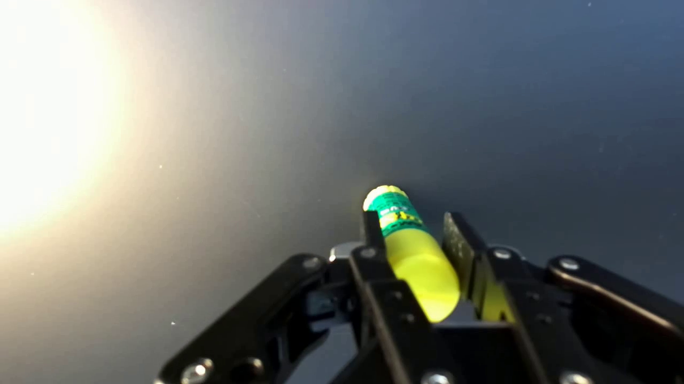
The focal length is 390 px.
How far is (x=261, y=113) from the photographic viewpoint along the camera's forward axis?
251mm

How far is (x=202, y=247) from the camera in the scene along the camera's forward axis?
0.271m

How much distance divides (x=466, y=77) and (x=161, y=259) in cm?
23.9

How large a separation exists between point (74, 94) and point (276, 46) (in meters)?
0.130

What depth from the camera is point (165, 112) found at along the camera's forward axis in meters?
0.249

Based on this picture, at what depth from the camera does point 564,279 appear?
116mm

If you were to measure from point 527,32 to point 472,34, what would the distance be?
0.035 m

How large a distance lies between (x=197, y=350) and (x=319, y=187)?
0.184m

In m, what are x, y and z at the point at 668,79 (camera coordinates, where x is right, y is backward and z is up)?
(0.208, -0.252, 0.073)

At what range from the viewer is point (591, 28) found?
244 millimetres

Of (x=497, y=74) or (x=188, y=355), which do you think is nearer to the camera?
(x=188, y=355)

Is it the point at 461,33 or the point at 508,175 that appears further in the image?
the point at 508,175

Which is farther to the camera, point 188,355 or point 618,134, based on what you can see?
point 618,134

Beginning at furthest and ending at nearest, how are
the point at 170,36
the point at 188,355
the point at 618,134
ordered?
1. the point at 618,134
2. the point at 170,36
3. the point at 188,355

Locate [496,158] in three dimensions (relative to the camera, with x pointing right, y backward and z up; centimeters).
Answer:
(10.2, -26.2, 2.4)

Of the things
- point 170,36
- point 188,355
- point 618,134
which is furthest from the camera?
point 618,134

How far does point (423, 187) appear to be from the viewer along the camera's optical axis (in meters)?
0.265

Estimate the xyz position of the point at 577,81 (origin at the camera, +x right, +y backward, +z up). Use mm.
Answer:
(150, -251, 72)

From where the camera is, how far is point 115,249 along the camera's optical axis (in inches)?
10.64

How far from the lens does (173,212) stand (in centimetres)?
26.5

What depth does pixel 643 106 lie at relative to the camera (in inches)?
10.06

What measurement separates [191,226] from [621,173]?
0.965 ft
